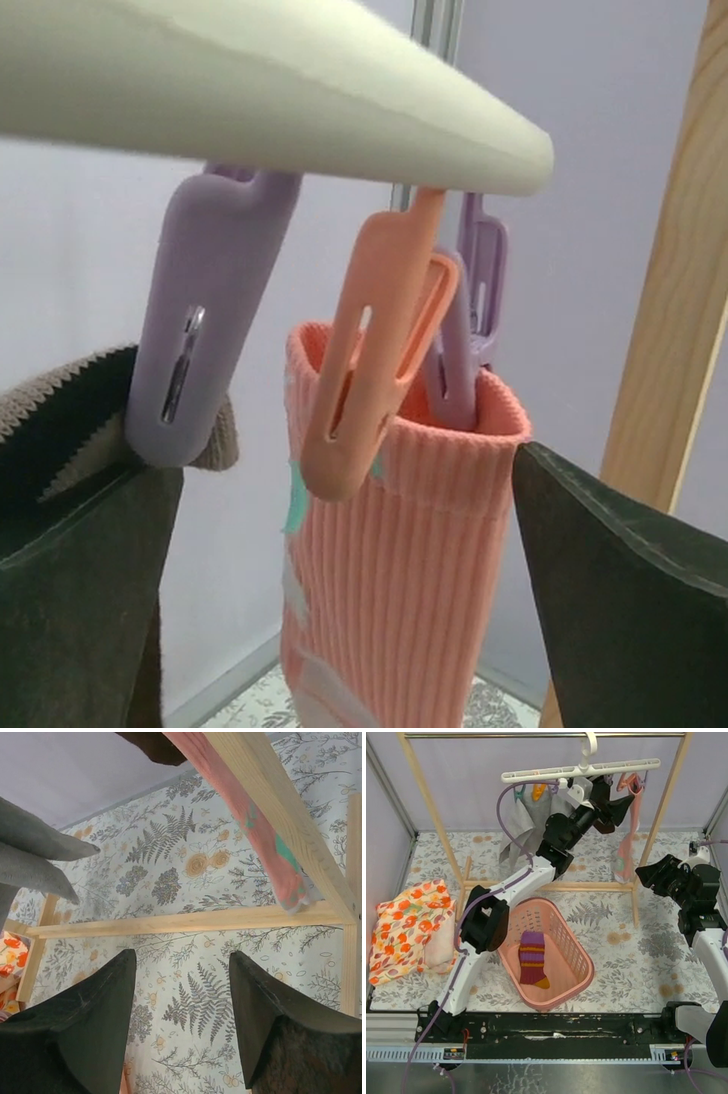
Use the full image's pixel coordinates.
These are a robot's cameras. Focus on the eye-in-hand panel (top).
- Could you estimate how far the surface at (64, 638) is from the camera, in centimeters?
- Around 8.8 cm
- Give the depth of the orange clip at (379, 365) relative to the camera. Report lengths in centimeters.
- Around 13.6 cm
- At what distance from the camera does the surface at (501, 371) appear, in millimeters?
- Around 644 mm
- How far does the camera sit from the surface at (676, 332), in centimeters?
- Around 20.1 cm
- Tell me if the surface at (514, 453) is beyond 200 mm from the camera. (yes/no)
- No
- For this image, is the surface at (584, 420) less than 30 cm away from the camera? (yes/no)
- No
